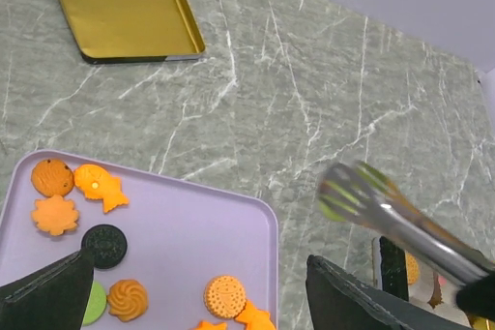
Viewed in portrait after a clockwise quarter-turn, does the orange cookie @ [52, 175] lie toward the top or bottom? top
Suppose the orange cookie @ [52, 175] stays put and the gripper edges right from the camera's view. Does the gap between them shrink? no
